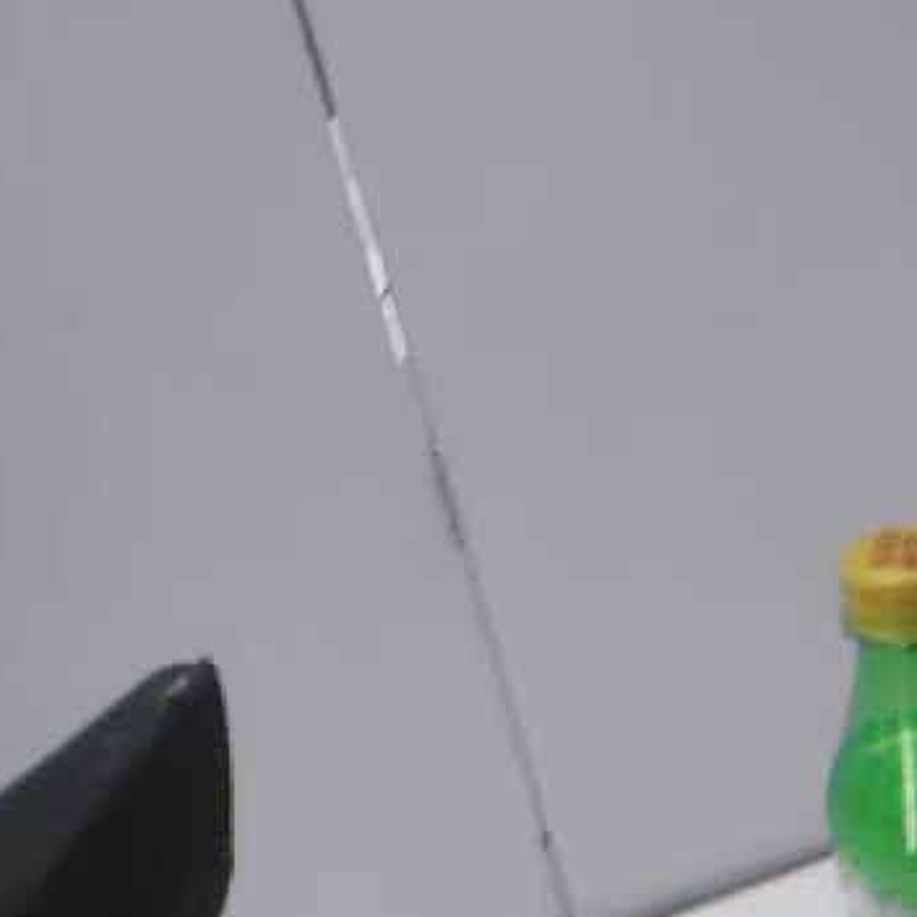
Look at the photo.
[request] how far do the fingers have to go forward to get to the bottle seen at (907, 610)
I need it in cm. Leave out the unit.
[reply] 18.3
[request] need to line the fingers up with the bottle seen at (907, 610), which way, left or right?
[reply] right
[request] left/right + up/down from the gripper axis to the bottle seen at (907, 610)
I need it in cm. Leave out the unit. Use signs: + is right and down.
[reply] [8.5, 8.5]
